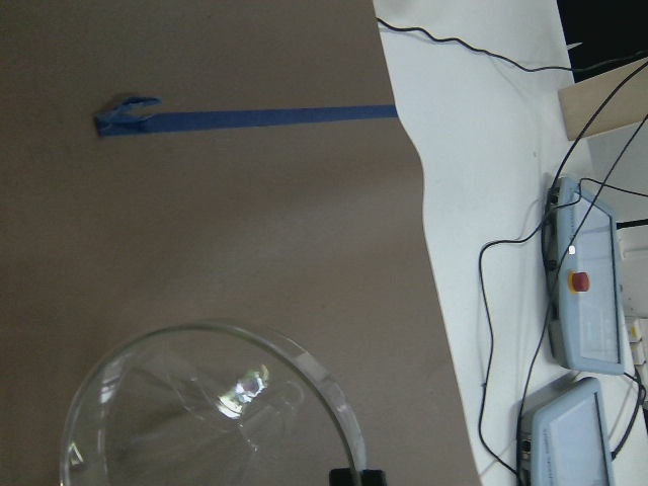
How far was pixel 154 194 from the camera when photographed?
0.233 metres

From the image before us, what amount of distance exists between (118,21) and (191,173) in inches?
3.19

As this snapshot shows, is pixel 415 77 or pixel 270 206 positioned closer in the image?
pixel 270 206

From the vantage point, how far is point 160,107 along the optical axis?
9.49 inches

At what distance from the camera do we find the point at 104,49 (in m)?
0.226

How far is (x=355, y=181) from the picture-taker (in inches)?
12.83

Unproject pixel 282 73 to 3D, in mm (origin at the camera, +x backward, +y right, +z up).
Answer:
(-297, -26, 109)

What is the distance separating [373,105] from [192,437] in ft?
0.825

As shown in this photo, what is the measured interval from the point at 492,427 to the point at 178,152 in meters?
0.501

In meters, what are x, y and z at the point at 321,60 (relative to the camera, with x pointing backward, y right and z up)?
(-0.319, -0.002, 0.126)

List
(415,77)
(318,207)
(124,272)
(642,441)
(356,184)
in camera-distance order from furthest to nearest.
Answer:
1. (642,441)
2. (415,77)
3. (356,184)
4. (318,207)
5. (124,272)

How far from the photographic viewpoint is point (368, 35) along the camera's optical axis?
0.354 metres

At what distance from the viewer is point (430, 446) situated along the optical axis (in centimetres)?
34.2

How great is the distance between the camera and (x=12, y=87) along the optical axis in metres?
0.199

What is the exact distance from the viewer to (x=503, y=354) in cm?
60.0

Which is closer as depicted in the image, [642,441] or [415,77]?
[415,77]

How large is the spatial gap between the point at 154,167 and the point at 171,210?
23 mm

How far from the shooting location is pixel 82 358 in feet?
0.670

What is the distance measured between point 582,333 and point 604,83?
0.407 metres

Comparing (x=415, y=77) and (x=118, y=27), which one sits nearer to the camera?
(x=118, y=27)

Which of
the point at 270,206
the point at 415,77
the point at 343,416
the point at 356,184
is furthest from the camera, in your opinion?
the point at 415,77

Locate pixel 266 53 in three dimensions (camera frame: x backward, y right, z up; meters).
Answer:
(-0.290, -0.036, 0.119)

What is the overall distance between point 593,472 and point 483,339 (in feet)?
0.942
